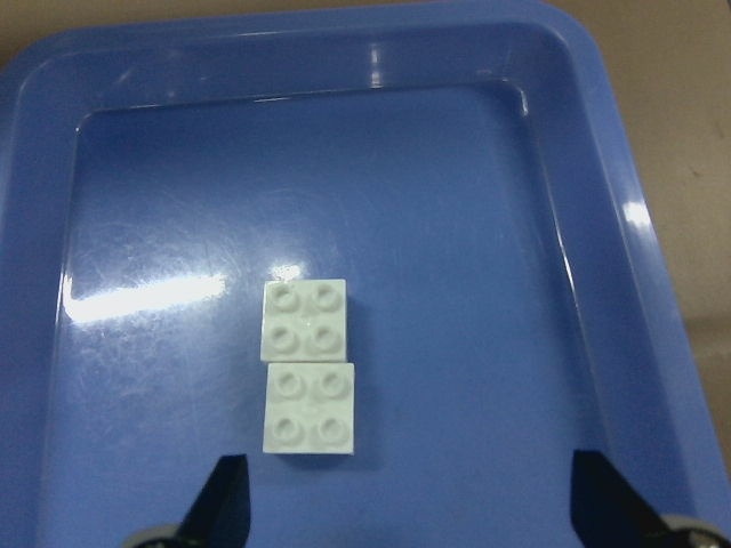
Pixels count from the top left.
Measure the width of the block @ (308,413) from the image. Use cm. Number only.
3.1

what is distance of the block @ (308,413) to the camera
Use cm. Number only.
19.0

